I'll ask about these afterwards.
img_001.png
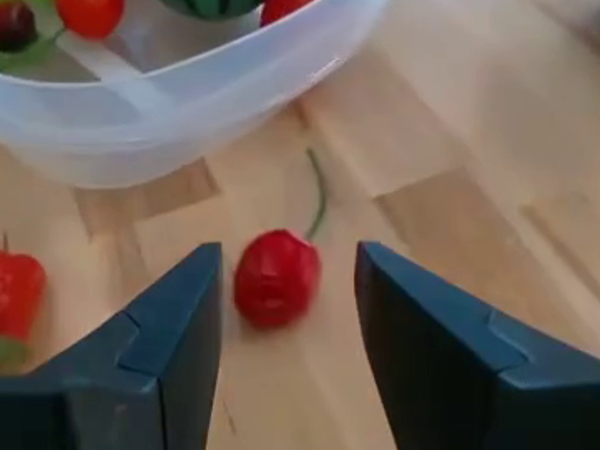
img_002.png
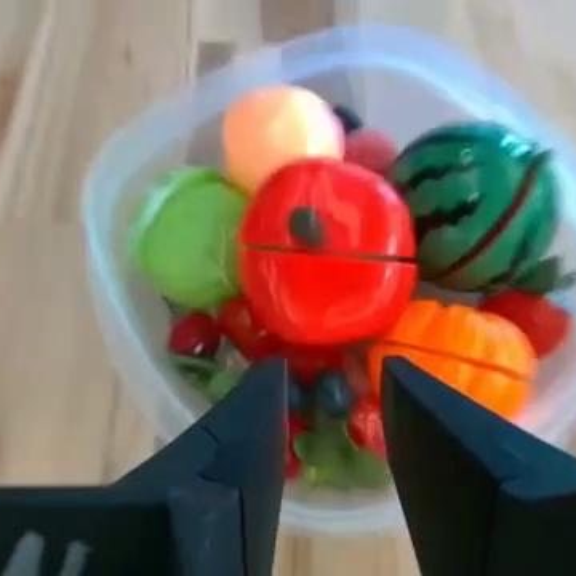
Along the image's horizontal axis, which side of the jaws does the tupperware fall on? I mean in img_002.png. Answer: Right
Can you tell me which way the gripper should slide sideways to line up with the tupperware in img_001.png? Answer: Left
